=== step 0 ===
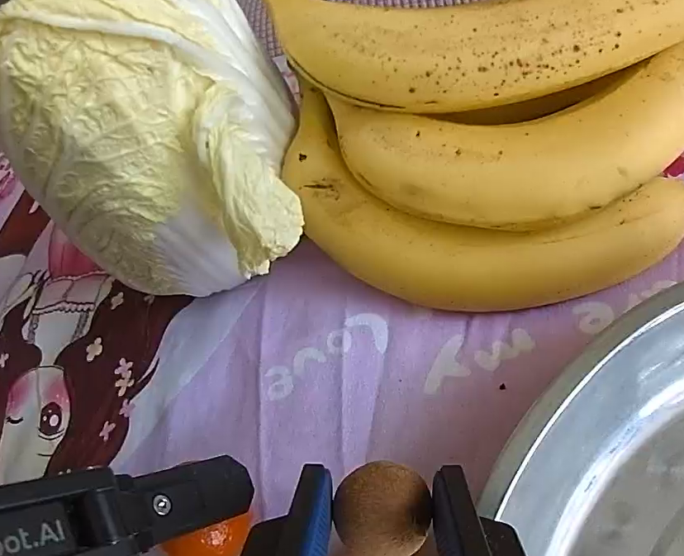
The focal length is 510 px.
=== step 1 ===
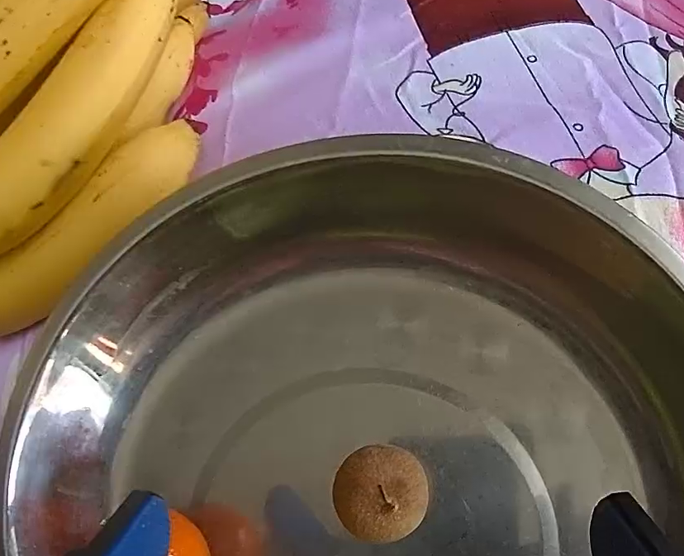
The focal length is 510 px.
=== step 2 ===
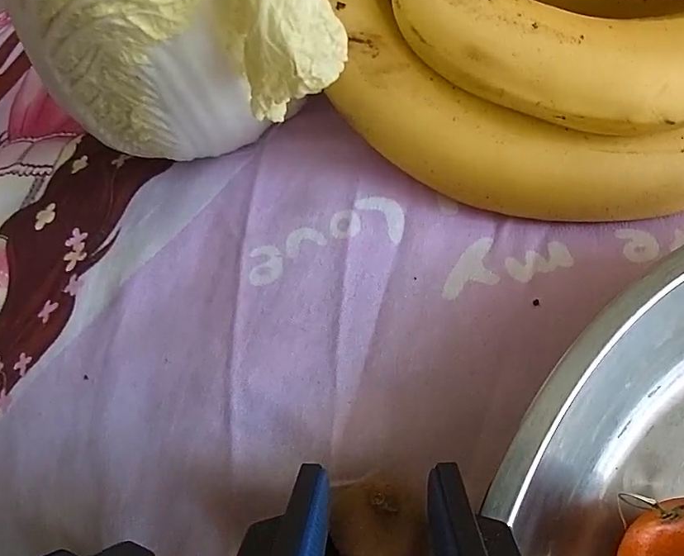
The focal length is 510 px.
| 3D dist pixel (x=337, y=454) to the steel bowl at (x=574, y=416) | 2.7 in |
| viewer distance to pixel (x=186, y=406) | 6.2 in |
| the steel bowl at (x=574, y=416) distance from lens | 4.3 in |
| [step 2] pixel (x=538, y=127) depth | 5.8 in |
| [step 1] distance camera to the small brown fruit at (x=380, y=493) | 4.5 in |
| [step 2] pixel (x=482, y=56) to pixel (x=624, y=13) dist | 2.1 in |
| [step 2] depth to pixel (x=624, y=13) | 5.0 in |
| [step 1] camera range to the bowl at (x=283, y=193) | 5.8 in |
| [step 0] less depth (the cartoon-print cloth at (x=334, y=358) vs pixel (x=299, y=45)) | pixel (x=299, y=45) |
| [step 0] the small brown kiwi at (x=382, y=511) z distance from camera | 4.3 in |
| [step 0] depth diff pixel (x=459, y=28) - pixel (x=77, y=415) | -3.9 in |
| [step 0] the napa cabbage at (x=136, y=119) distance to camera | 5.3 in |
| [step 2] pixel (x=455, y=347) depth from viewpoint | 5.9 in |
